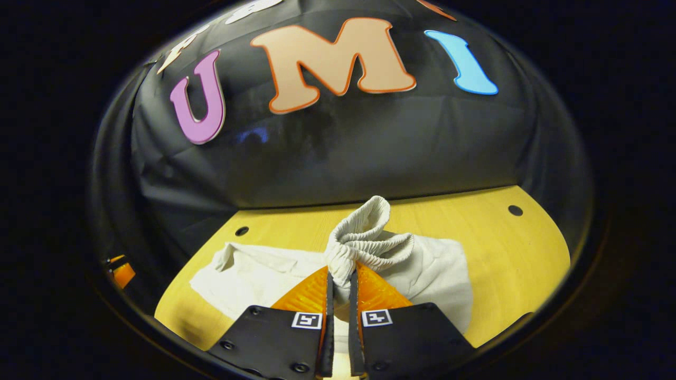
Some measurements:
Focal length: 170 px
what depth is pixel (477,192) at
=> 41.0 cm, roughly.
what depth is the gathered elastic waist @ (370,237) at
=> 15.6 cm, roughly.
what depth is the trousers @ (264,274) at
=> 31.5 cm, roughly.
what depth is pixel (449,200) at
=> 41.7 cm, roughly.
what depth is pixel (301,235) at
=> 43.0 cm, roughly.
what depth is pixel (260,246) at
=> 38.5 cm, roughly.
